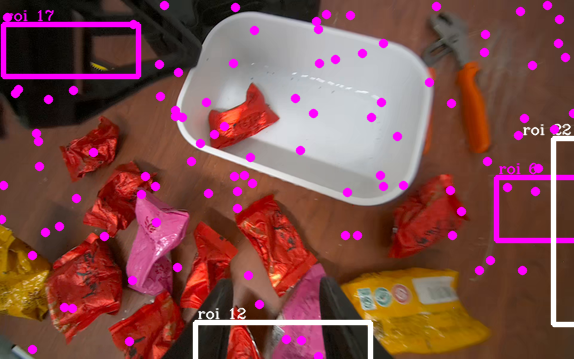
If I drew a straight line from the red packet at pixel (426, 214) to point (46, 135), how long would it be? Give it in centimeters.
Close to 49.6 cm.
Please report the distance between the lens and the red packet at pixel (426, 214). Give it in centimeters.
The depth is 20.6 cm.
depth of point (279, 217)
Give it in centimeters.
Roughly 22.9 cm from the viewpoint.
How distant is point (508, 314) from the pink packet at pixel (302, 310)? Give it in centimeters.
It comes to 20.9 cm.
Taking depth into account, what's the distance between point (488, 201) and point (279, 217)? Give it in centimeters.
About 23.5 cm apart.
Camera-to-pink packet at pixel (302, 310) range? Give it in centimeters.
Roughly 19.3 cm.
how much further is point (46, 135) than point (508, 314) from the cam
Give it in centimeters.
Estimated 8.3 cm.
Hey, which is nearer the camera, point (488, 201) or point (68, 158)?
Point (488, 201).
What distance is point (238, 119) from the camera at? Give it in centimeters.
Looks like 24.0 cm.
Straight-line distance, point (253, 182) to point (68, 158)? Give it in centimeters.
It comes to 24.4 cm.
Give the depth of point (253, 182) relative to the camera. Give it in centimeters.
24.9 cm from the camera.
